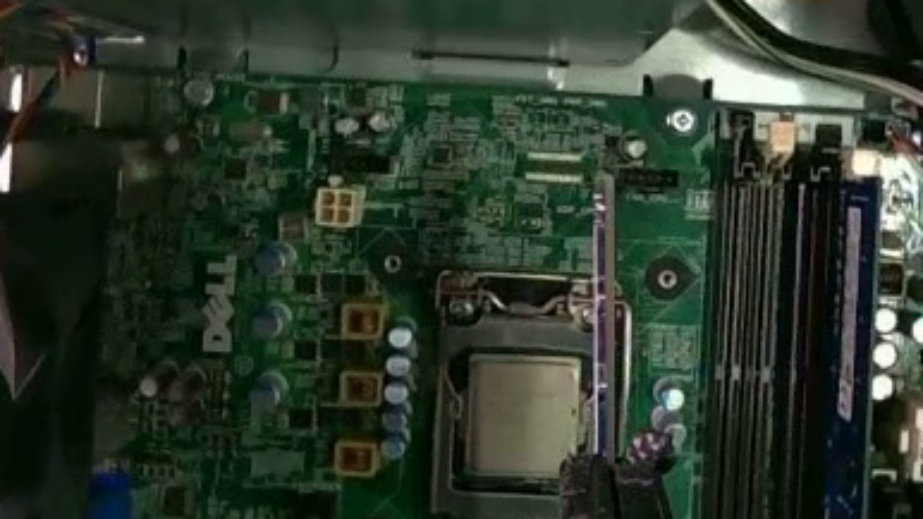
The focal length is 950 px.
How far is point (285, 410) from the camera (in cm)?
25.8
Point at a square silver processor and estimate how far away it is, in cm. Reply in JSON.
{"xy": [522, 429], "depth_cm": 25.2}
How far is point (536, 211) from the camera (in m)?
0.26
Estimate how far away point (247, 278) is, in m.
0.26
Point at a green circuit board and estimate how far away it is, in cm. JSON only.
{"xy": [326, 206], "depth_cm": 24.9}
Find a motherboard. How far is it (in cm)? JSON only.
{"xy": [390, 297], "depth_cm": 25.9}
